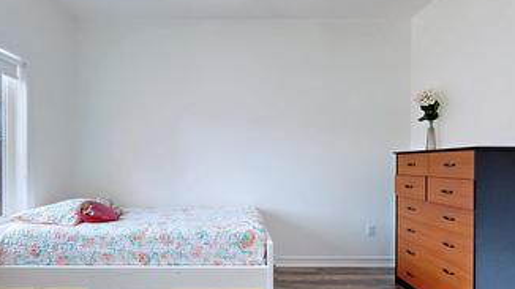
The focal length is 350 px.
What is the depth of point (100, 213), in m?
2.67
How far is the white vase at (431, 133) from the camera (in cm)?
312.7
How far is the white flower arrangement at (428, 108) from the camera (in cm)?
313.7
